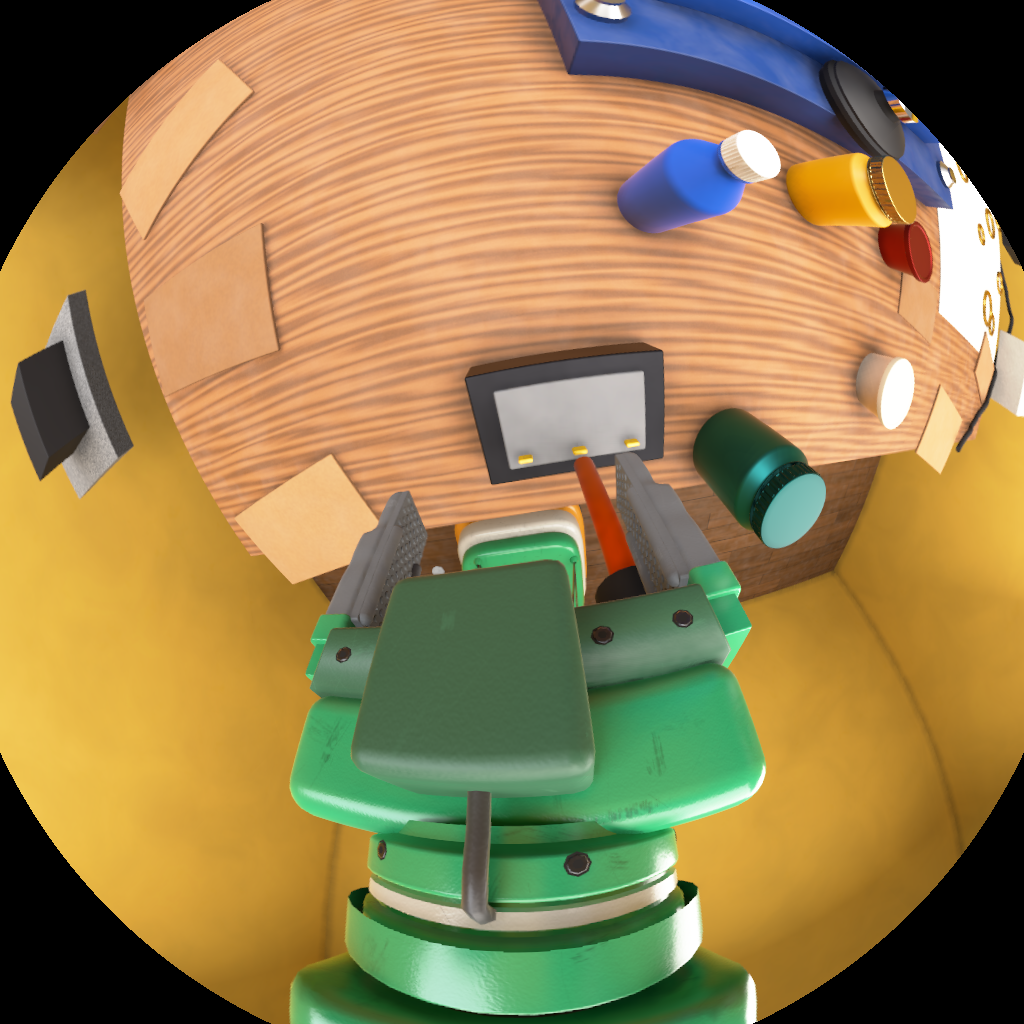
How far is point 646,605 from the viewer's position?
6.8cm

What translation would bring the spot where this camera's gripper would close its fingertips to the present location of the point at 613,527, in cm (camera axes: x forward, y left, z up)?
(2.8, -5.6, -1.6)

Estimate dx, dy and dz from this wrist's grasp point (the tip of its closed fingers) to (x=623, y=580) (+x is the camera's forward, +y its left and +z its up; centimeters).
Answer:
(-1.5, -4.8, -3.7)

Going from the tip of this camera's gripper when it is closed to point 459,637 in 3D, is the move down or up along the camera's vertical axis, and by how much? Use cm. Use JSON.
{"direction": "down", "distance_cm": 2.5}

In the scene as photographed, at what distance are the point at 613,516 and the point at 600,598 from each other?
62 millimetres

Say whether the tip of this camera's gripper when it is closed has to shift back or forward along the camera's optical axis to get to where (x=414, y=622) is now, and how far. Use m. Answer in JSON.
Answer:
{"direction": "back", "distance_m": 0.108}

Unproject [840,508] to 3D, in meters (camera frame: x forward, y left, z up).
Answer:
(1.301, -1.870, 0.020)

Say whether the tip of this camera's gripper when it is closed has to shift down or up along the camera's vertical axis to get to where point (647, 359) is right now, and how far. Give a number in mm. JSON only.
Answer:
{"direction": "up", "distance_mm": 113}

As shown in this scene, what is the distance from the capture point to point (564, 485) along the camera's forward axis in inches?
14.11

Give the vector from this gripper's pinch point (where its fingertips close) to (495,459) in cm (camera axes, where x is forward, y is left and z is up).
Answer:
(13.0, 1.5, 3.8)

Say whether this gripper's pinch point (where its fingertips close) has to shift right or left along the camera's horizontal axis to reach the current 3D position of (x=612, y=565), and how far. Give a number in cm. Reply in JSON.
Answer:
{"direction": "right", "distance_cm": 5.0}

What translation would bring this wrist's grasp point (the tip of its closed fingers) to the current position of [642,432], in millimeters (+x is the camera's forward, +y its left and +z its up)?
(109, -109, 60)

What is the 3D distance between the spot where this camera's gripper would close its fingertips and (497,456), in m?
0.14

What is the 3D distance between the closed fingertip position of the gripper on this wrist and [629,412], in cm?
15.5

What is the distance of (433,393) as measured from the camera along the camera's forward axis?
298 millimetres

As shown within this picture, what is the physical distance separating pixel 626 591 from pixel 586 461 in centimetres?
13.5

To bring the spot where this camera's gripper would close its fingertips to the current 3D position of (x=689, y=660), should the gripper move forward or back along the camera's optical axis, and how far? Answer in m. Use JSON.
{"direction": "back", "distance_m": 0.103}

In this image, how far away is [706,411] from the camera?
306 mm

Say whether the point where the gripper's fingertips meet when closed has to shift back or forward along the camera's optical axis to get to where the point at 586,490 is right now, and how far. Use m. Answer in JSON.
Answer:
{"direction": "forward", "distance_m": 0.068}
